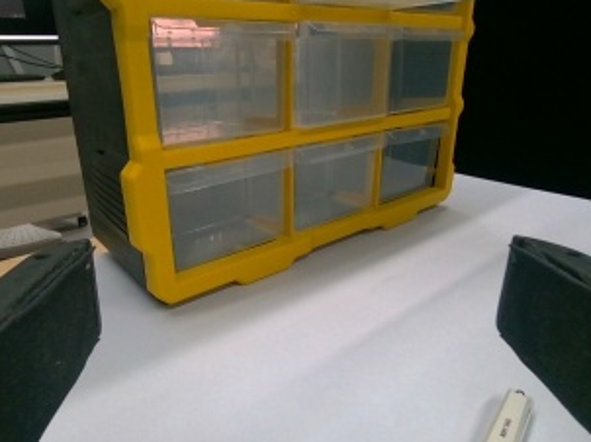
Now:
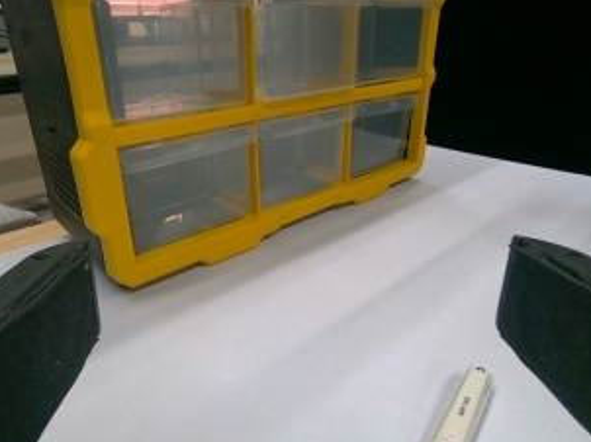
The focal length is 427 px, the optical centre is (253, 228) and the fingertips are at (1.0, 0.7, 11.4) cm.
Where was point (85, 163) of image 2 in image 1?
[134, 183]
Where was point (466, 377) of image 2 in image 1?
[505, 400]
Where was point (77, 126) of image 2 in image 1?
[128, 148]
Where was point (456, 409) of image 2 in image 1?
[498, 431]
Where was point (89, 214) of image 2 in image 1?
[134, 231]
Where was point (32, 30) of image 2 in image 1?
[89, 61]
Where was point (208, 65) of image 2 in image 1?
[246, 93]
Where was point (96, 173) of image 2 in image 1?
[144, 193]
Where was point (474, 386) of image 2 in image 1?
[515, 408]
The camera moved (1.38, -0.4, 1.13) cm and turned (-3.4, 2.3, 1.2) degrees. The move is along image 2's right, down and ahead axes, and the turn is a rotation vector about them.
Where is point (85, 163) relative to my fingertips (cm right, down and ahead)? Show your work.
Match in image 1: (134, 183)
Lens distortion: small
With the camera's turn undone = (134, 183) rotated by (3.4, -2.3, -1.2) degrees = (113, 159)
Disparity in x = 113 - 85 = 28 px
Pixels from centre = 113 - 253 = -140 px
Depth = (focal length · move right - pixels from centre · move ahead) / disparity = (427 · 1.38 - (-140) · 1.13) / 28 = (589.26 - (-158.2)) / 28 = 747.46 / 28 = 26.7 cm
Right of the camera = (x - centre x) · depth / focal length = (85 - 253) · 26.7 / 427 = -10.5 cm
Down from the camera = (y - centre y) · depth / focal length = (163 - 228) · 26.7 / 427 = -4.1 cm
Offset = (right, down, depth) - fingertips = (-10.5, -4.1, 26.7) - (1.0, 0.7, 11.4) = (-11.5, -4.8, 15.3) cm
Is that point where the fingertips would close? no
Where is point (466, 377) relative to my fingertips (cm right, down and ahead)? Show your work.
Match in image 1: (505, 400)
Lens distortion: small
With the camera's turn undone = (505, 400) rotated by (3.4, -2.3, -1.2) degrees = (481, 363)
Disparity in x = 481 - 466 = 15 px
Pixels from centre = 481 - 253 = 228 px
Depth = (focal length · move right - pixels from centre · move ahead) / disparity = (427 · 1.38 - 228 · 1.13) / 15 = (589.26 - 257.64) / 15 = 331.62 / 15 = 22.1 cm
Right of the camera = (x - centre x) · depth / focal length = (466 - 253) · 22.1 / 427 = 11.0 cm
Down from the camera = (y - centre y) · depth / focal length = (377 - 228) · 22.1 / 427 = 7.7 cm
Offset = (right, down, depth) - fingertips = (11.0, 7.7, 22.1) - (1.0, 0.7, 11.4) = (10.0, 7.0, 10.7) cm
Is that point where the fingertips would close? no
